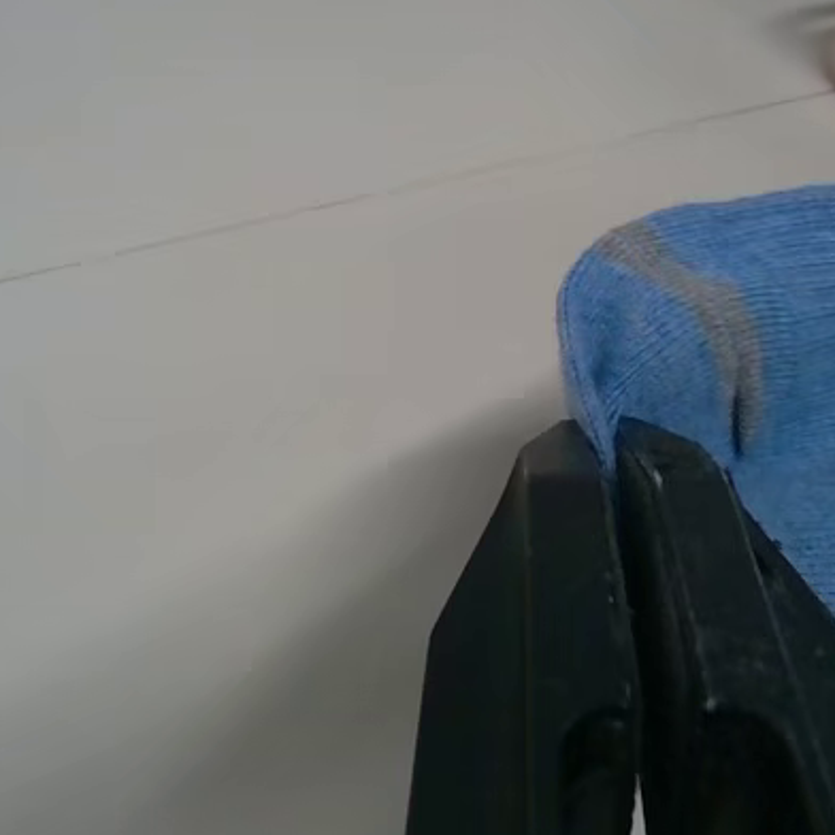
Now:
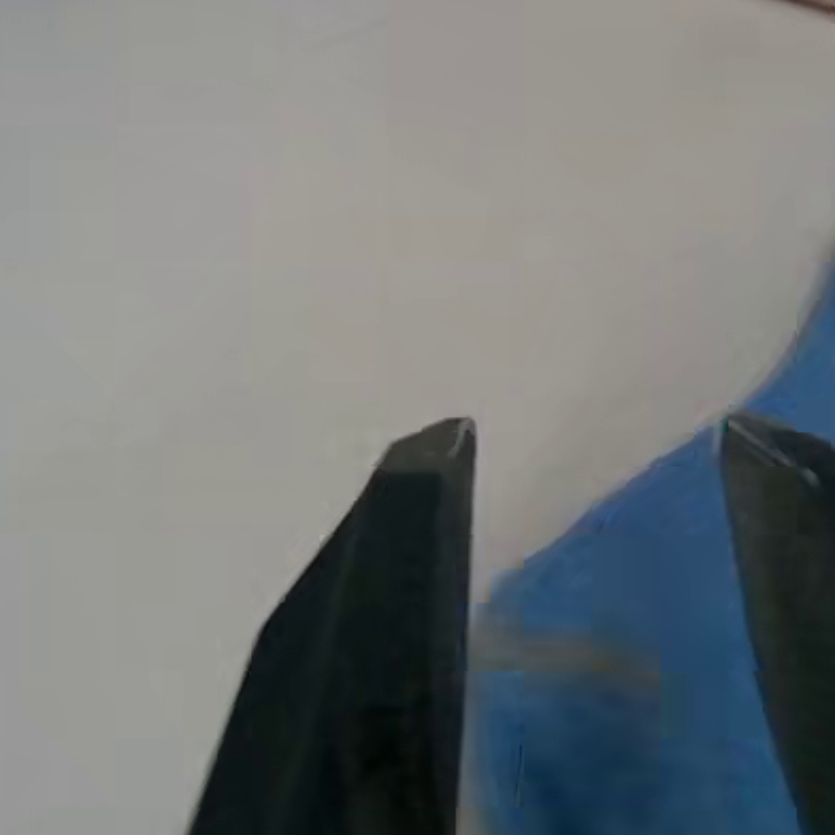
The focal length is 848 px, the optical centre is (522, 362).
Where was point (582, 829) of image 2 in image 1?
out of view
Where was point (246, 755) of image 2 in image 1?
on the gripper
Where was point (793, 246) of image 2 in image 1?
out of view
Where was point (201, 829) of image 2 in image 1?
on the gripper
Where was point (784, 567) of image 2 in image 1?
on the gripper
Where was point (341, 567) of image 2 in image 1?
on the gripper
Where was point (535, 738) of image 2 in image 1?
out of view
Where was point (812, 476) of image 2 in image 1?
on the gripper
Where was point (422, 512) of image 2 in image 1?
on the gripper
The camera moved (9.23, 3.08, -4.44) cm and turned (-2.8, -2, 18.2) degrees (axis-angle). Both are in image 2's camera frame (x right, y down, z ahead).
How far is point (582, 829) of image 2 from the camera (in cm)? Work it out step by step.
In image 1: out of view, so can't triangulate
Estimated depth ≈ 13.3 cm
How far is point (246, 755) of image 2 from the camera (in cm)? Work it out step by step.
In image 1: it moves with the camera, so can't triangulate
Estimated depth ≈ 5.7 cm
